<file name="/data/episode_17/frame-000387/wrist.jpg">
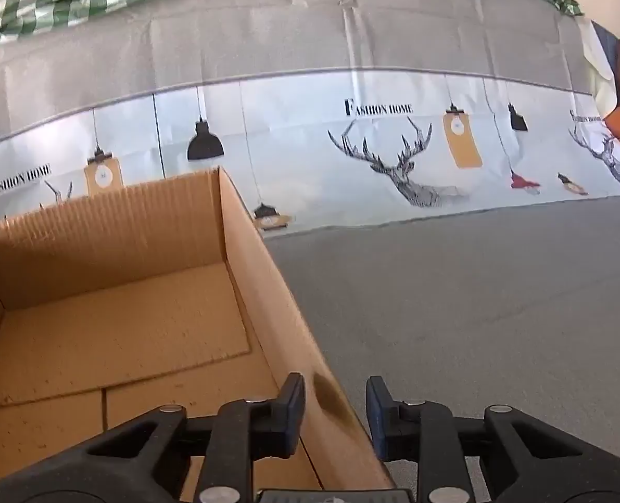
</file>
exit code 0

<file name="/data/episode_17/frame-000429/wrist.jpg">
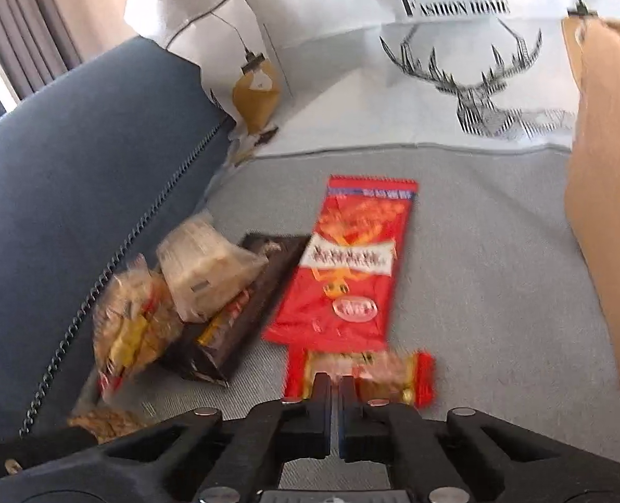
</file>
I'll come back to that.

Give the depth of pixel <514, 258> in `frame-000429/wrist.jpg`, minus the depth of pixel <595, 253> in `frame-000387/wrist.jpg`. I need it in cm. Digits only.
-26.0

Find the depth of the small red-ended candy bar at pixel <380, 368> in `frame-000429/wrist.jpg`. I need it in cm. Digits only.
16.6

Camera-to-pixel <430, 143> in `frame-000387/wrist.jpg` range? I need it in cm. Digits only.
65.9

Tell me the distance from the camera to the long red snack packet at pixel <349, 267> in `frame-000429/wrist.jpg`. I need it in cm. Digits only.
22.2

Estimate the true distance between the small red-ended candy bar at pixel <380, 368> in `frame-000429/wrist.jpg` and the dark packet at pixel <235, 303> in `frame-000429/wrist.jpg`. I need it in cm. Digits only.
8.9

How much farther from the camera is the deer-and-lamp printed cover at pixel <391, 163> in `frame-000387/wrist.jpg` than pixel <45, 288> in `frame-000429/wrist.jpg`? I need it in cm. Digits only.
44.3

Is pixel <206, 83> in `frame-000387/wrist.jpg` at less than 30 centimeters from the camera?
no

